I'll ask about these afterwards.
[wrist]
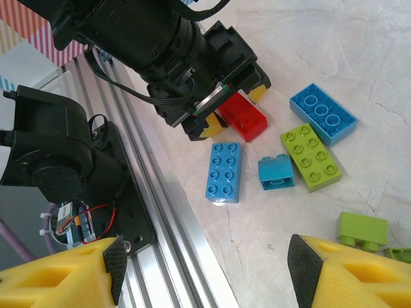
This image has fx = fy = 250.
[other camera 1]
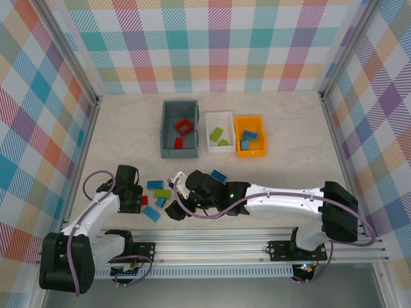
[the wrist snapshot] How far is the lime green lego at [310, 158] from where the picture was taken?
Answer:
24.4 centimetres.
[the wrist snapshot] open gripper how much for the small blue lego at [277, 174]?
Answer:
3.2 centimetres.
